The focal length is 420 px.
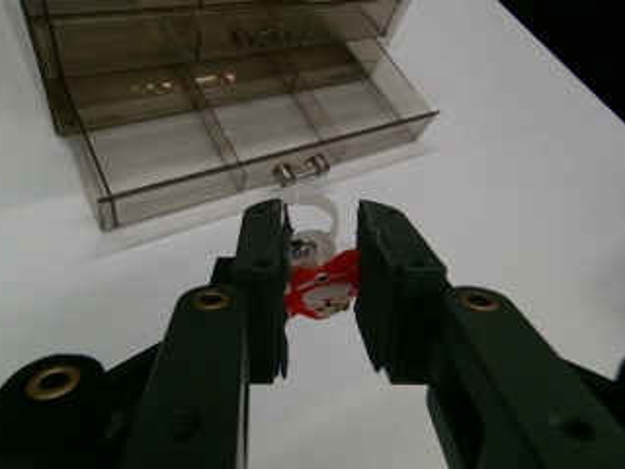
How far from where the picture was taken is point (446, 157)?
1.042 feet

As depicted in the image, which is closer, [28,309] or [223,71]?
[28,309]

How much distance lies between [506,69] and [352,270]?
394mm

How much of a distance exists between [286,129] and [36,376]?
0.24 metres

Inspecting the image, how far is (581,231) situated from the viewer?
0.32 metres

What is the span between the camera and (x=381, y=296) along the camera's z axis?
8.7 centimetres

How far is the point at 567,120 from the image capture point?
0.40 m

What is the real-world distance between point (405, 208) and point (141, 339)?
177 mm

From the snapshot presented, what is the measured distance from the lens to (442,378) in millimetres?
78

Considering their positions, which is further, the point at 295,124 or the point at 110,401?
the point at 295,124

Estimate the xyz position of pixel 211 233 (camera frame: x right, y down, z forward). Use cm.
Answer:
(-5.4, 0.0, 22.4)

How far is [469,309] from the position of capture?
0.238 ft

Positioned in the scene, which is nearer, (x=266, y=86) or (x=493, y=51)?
(x=266, y=86)

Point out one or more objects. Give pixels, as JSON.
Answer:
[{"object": "clear plastic band", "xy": [317, 280]}]

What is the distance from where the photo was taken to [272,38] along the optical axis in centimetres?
24.4

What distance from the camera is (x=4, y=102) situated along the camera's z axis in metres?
0.23

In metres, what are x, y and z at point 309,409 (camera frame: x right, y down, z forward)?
(-0.002, 0.080, 0.194)

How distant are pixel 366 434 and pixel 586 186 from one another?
0.936 feet
